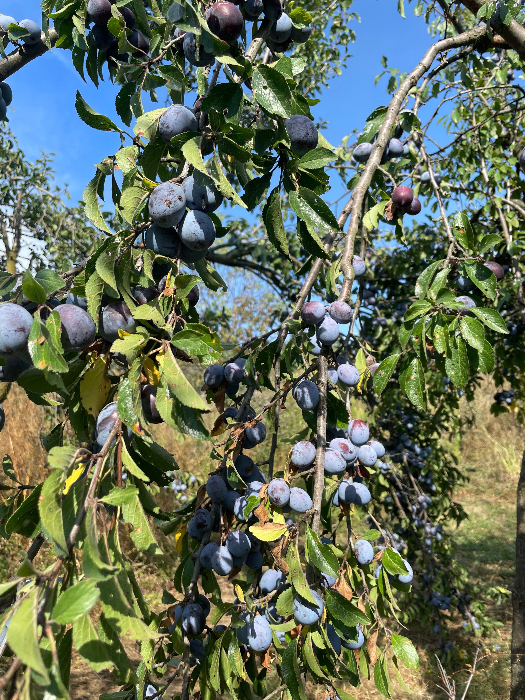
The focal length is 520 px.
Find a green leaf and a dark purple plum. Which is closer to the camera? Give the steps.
Green leaf: at (27, 635), depth ≈ 26.7 cm
Dark purple plum: at (75, 327), depth ≈ 38.4 cm
Comparison: 26.7 < 38.4
Closer: green leaf
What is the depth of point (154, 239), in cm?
43.7
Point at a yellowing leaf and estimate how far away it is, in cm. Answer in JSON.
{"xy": [95, 386], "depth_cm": 42.6}
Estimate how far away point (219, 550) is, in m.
0.539
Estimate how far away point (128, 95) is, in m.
0.496
